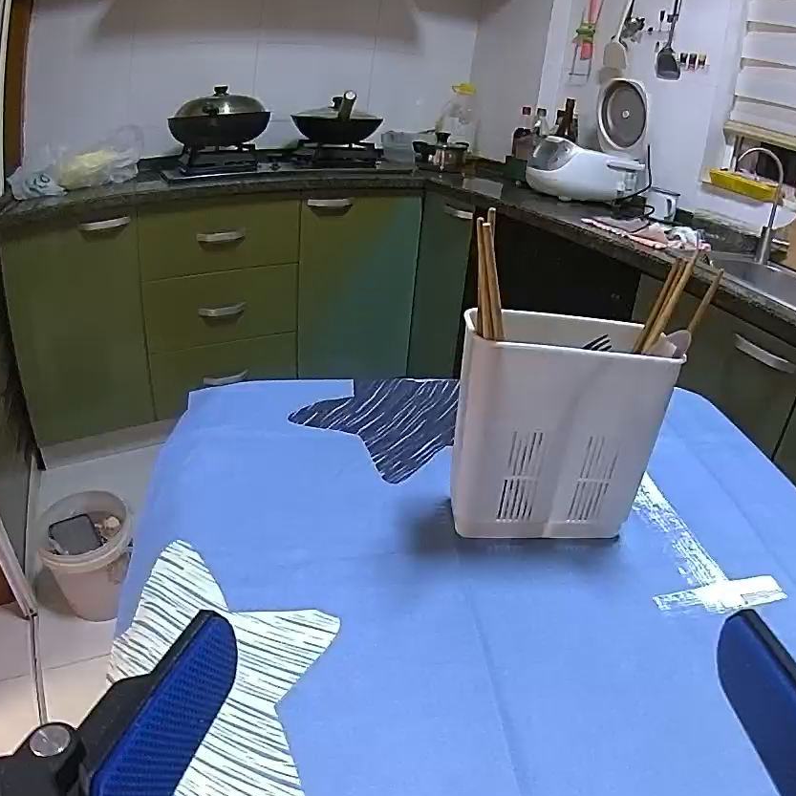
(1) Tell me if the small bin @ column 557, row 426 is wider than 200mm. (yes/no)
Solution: no
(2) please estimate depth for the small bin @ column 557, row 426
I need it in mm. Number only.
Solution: 377
